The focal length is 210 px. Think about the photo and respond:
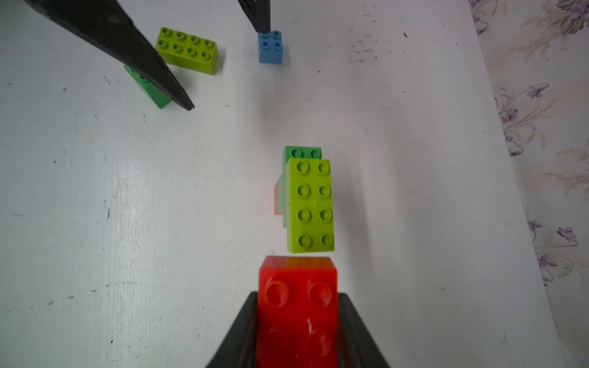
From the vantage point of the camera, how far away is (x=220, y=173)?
0.258 m

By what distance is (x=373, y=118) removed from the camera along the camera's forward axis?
31.8cm

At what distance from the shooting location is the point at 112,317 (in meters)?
0.211

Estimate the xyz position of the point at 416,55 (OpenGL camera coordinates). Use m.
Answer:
(0.208, 0.204, -0.360)

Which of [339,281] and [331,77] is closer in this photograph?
[339,281]

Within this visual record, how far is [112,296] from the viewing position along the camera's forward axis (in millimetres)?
215

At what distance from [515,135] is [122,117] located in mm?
611

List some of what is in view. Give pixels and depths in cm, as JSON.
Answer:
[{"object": "blue brick", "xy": [270, 47], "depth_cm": 28.1}]

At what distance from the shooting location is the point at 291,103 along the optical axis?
29.5 centimetres

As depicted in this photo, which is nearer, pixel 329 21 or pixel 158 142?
pixel 158 142

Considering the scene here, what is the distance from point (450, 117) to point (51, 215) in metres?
0.539

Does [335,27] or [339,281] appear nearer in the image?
[339,281]

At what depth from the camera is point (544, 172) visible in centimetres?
34.5

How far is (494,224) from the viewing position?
1.080 ft

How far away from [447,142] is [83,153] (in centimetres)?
48.8

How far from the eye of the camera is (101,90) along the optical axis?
9.78 inches

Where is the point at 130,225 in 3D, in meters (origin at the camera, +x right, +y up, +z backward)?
(-0.175, -0.042, -0.229)

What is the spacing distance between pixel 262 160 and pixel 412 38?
0.334 m
